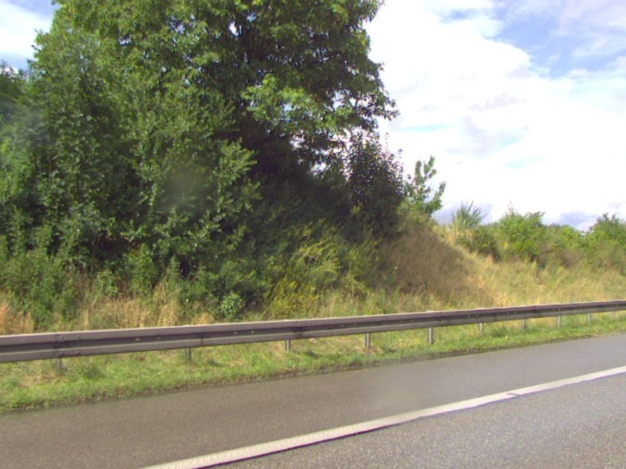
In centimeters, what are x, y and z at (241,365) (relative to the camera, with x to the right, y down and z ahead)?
(-104, 183, 989)

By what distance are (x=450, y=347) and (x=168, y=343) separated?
6.35 meters

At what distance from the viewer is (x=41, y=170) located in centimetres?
1304

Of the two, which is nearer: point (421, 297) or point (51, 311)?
point (51, 311)

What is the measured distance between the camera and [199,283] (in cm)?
1415

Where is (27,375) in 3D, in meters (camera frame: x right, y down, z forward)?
(-3.52, 1.68, 8.23)

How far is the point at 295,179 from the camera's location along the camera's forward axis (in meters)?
21.0

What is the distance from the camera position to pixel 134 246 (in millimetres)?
14642

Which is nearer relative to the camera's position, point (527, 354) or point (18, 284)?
point (18, 284)

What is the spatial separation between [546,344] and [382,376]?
6.14 meters

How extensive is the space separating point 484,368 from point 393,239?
1244 cm

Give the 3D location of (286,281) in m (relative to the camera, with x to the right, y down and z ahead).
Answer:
(-0.62, 1.04, 15.80)

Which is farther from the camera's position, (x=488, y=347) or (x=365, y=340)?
(x=365, y=340)

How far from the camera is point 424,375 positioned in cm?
1004

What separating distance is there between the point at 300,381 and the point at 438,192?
82.5ft

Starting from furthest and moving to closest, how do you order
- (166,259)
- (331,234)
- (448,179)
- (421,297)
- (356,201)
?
(448,179) → (356,201) → (421,297) → (331,234) → (166,259)

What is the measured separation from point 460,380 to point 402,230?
1364cm

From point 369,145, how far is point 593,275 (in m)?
19.8

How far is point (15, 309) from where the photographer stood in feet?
36.5

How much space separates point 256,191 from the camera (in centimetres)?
1691

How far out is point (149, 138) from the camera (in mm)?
14553

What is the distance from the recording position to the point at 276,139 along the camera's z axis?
59.2 ft

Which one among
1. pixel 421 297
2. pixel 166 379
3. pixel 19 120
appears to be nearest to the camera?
pixel 166 379
